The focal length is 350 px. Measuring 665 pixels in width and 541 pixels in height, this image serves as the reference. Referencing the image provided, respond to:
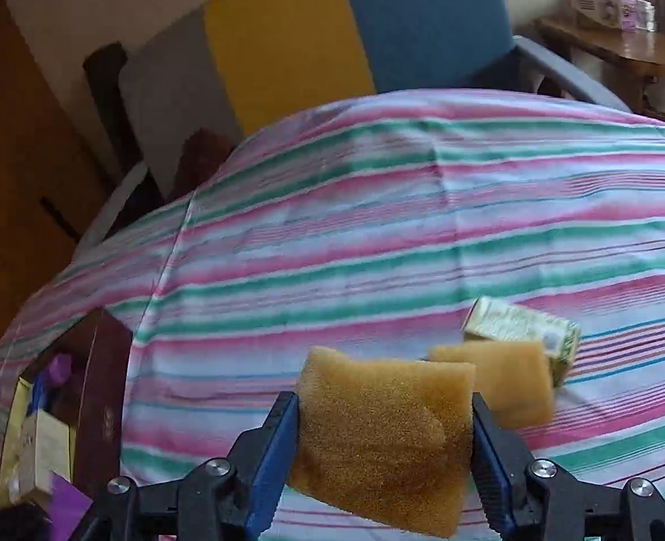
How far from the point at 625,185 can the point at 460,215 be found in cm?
18.8

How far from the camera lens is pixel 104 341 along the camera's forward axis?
0.31 metres

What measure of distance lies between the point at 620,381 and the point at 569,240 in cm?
12.9

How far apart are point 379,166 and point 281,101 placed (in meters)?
0.61

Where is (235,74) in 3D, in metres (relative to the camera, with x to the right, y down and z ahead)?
(-0.272, -0.525, 0.816)

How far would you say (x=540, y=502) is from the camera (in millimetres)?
55

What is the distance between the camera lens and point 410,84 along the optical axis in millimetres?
766

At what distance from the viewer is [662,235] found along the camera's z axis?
211mm

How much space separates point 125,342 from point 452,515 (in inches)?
15.01

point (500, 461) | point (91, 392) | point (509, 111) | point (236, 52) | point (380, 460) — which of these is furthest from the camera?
point (236, 52)

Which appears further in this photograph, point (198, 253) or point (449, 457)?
point (198, 253)

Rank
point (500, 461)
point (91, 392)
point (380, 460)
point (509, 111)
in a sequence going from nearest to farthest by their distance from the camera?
1. point (500, 461)
2. point (380, 460)
3. point (91, 392)
4. point (509, 111)

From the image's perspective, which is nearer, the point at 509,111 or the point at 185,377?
the point at 185,377

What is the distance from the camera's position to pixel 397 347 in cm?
24.3

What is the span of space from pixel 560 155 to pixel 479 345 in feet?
0.95

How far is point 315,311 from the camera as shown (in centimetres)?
29.2

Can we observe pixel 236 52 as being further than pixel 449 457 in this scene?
Yes

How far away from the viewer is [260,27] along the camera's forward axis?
73.4cm

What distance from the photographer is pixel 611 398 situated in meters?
0.16

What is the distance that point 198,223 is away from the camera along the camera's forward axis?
46.1 centimetres

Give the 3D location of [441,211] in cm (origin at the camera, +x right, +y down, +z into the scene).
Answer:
(10.1, -5.7, 31.8)

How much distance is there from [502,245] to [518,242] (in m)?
0.01

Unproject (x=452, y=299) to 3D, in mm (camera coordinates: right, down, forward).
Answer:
(90, 21, 253)
